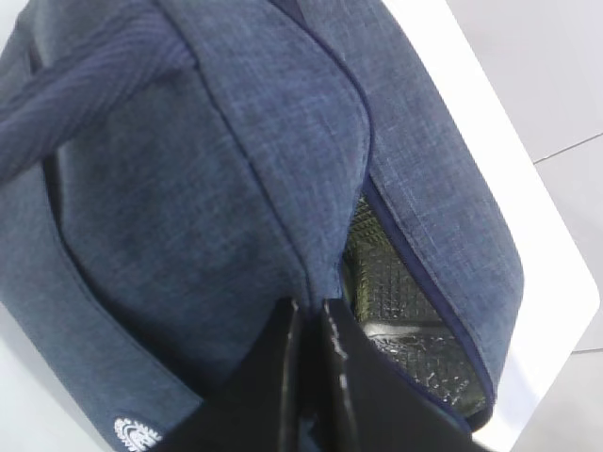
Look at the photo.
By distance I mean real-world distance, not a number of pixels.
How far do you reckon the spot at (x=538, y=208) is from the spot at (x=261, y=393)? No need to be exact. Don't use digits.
Fifty-eight centimetres
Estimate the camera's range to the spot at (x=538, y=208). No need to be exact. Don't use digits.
Fifty-seven centimetres
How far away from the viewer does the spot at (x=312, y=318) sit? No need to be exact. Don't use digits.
Eleven centimetres
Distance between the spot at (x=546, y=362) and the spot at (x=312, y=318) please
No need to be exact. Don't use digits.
Fifty centimetres
